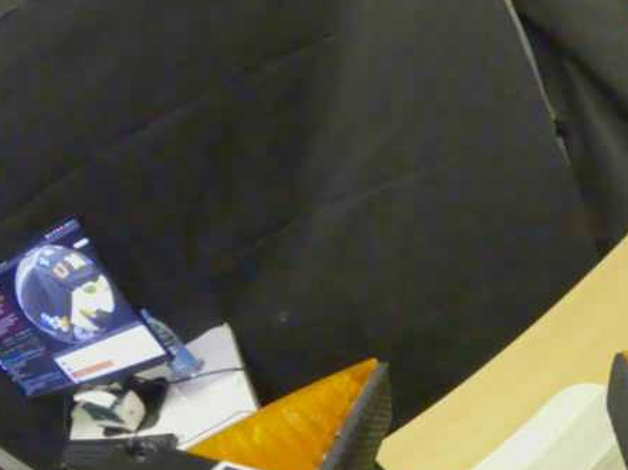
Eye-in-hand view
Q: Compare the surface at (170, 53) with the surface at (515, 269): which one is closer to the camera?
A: surface at (170, 53)
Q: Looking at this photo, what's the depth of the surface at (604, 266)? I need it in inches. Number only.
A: 26.7
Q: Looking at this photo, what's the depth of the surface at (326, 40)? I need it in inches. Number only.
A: 36.8
